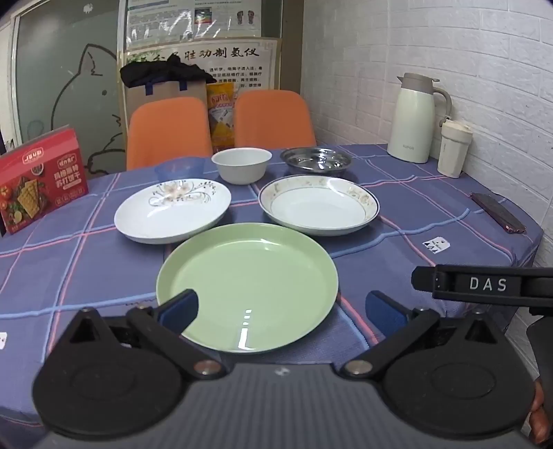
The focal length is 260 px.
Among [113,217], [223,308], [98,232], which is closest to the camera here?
[223,308]

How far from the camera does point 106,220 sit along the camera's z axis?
1.171 ft

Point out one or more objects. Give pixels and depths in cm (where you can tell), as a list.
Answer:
- green plate (247, 285): 25.9 cm
- steel dish (316, 159): 52.0 cm
- tumbler (455, 149): 53.1 cm
- white thermos (415, 117): 59.1 cm
- red cracker box (41, 180)
- small blue cup (180, 168)

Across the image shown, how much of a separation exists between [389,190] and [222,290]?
377 millimetres

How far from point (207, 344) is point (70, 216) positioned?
1.325 feet

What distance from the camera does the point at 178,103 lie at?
887 millimetres

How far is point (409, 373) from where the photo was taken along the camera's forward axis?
2.08 inches

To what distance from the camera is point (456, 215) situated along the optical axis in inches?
15.73

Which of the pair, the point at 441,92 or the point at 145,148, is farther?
the point at 145,148

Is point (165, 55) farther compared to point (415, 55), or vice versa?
point (165, 55)

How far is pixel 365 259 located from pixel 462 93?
0.62 meters

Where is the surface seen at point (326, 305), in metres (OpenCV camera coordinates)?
(0.037, 0.069, 0.224)

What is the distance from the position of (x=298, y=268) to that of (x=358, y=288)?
69mm

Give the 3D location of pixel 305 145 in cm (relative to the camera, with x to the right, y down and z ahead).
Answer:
(9.0, -38.2, 113.2)

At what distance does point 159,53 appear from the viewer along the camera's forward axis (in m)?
1.05

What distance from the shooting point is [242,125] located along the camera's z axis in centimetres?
101.5

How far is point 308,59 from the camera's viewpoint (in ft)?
4.17

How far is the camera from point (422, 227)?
1.193 ft
